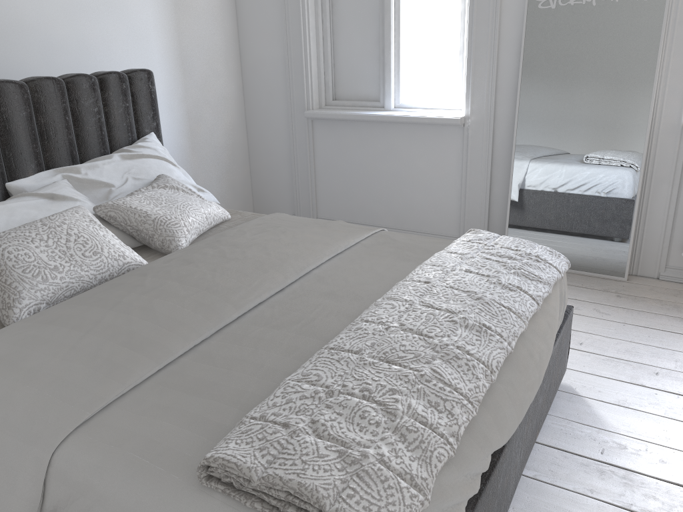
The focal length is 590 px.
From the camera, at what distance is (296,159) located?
416 cm

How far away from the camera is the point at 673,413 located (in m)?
2.08

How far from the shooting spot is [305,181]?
418 centimetres

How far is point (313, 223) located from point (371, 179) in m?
1.61

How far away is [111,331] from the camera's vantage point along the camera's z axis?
4.99 ft

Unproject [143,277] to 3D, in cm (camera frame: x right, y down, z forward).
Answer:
(-61, 7, 182)

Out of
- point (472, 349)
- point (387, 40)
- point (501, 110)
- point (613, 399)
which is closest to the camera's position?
point (472, 349)

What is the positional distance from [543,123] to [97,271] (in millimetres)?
2397

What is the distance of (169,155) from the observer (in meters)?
2.83

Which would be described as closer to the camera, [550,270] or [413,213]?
[550,270]

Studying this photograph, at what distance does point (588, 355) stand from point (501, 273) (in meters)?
0.95

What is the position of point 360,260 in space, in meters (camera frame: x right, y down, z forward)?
(0.07, 0.02, 2.06)

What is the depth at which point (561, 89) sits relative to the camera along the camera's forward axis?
122 inches

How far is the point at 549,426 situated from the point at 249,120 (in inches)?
121

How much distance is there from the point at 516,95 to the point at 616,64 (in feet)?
1.73

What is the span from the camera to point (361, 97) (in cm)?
394

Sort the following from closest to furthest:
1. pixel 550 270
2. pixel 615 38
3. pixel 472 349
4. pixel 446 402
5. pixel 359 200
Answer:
pixel 446 402
pixel 472 349
pixel 550 270
pixel 615 38
pixel 359 200

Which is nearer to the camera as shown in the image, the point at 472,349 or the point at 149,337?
the point at 472,349

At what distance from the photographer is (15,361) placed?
4.75ft

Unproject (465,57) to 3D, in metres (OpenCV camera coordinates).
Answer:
(0.72, -1.14, 3.43)

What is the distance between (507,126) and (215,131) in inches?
76.3

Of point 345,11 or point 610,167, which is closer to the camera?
point 610,167

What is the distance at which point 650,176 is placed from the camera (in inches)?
120
